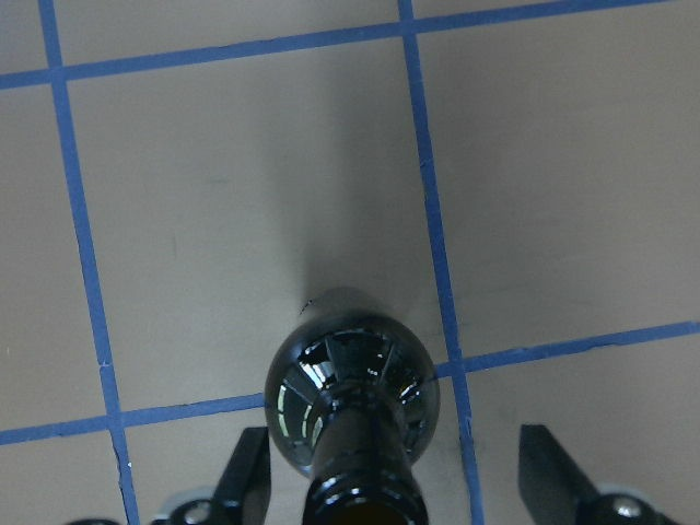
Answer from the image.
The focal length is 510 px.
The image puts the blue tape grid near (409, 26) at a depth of 35.1 cm.
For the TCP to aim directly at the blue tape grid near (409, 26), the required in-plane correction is 2.7 cm right and 20.1 cm up.
